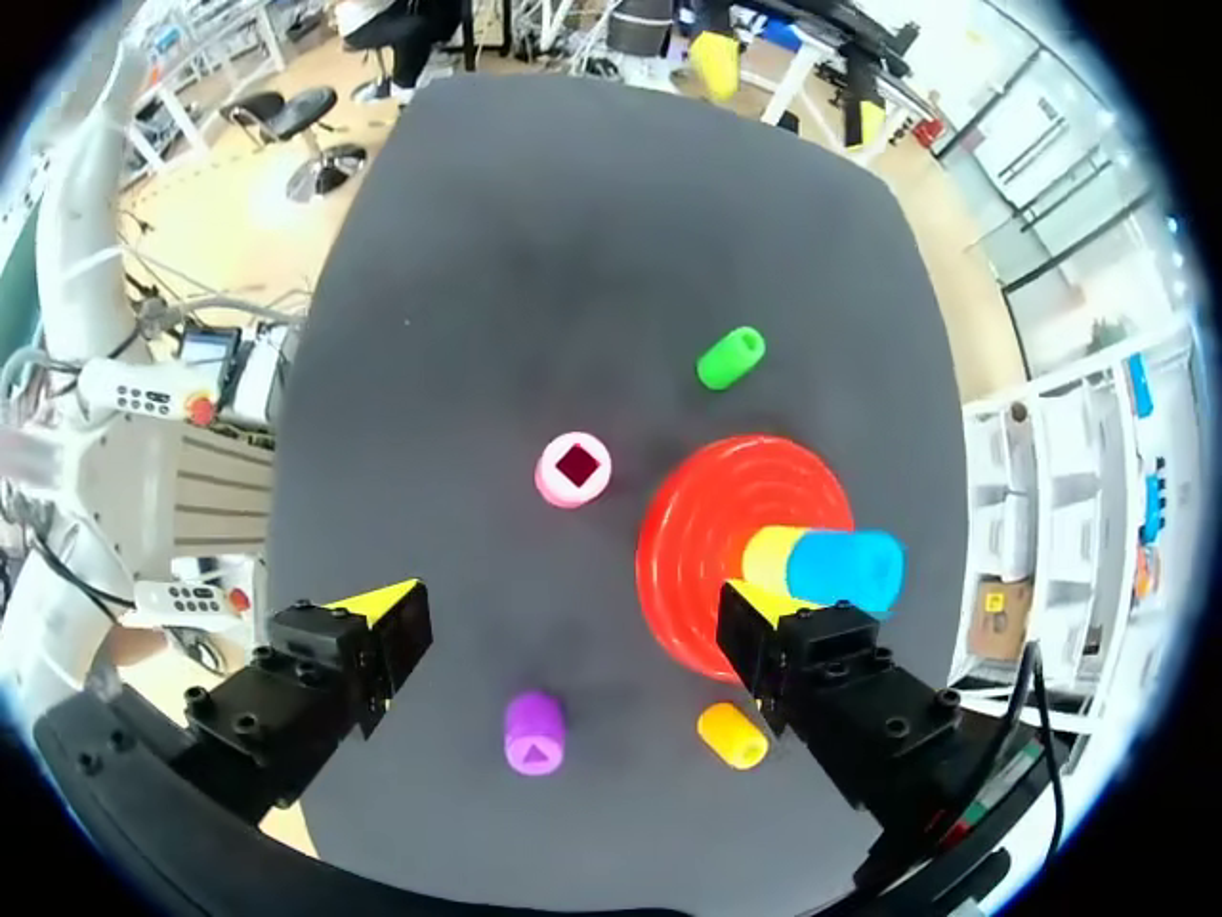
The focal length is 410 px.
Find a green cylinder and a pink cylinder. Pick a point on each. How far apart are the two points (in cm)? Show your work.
Green cylinder: at (732, 358), depth: about 23.6 cm
Pink cylinder: at (575, 463), depth: about 20.0 cm
Gap across the image: about 11.5 cm
Depth gap = 23.6 - 20.0 = 3.6 cm
Total distance = sqrt(gap across the image^2 + depth gap^2) = sqrt(11.5^2 + 3.6^2) = 12.1 cm
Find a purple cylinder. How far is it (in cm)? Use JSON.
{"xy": [531, 715], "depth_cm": 19.8}
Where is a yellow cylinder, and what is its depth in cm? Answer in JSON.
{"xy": [722, 725], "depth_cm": 21.2}
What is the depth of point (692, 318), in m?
0.28
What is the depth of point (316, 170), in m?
1.04
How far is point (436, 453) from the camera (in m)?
0.24
